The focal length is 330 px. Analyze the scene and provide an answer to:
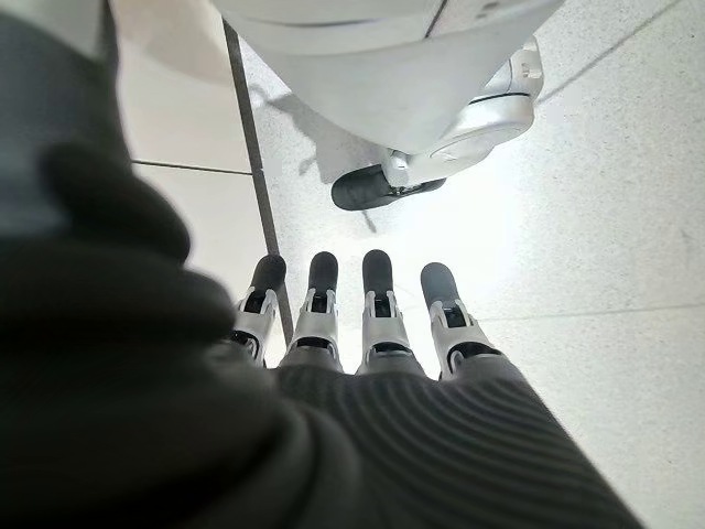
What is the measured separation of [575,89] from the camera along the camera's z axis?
0.451 metres

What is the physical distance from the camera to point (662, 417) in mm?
504

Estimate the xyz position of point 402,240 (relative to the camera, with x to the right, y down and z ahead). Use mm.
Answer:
(128, -44, 545)

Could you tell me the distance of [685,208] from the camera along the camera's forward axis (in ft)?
1.468

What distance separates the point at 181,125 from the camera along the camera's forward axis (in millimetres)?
354

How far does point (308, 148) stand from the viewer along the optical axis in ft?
1.806

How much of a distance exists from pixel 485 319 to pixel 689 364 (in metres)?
0.304

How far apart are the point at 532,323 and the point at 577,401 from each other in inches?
5.96

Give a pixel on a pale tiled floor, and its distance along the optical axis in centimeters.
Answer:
[617,219], 47.0 centimeters

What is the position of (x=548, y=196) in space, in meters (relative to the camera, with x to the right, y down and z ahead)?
(0.328, -0.104, 0.484)

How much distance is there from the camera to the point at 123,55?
11.34 inches

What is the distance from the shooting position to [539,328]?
52.0 centimetres

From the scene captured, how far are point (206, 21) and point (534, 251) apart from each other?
564 mm

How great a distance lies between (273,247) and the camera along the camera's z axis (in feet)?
1.902

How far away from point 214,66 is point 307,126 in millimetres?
167
